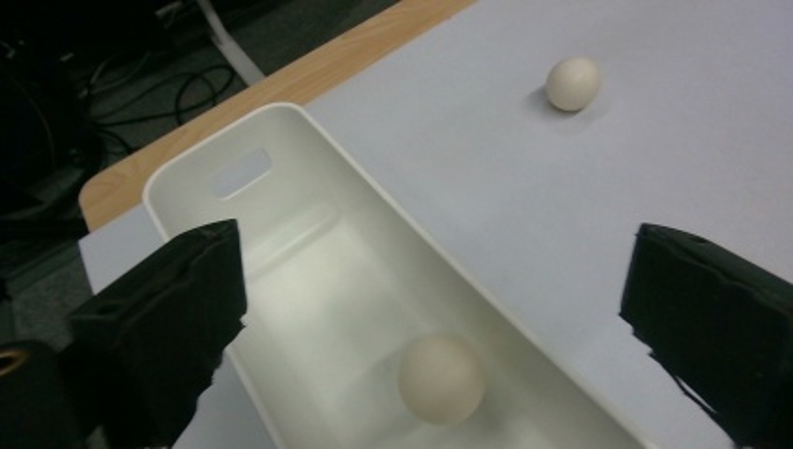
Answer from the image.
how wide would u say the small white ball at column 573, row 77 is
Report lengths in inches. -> Roughly 1.5 in
